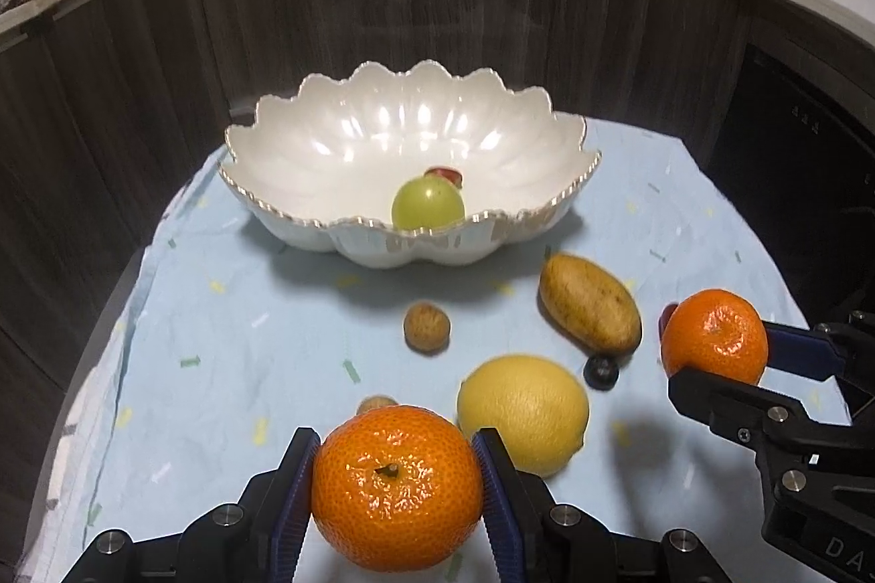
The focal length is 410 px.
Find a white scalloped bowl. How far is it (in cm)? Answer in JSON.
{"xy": [568, 193], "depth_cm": 20.8}
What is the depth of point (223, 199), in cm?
32.4
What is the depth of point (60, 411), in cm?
64.1
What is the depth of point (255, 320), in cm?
24.8
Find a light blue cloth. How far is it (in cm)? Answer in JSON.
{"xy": [240, 361], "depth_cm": 23.0}
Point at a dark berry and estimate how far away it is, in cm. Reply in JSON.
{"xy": [602, 373], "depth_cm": 20.8}
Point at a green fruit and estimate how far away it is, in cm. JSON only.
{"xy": [428, 203], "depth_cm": 24.4}
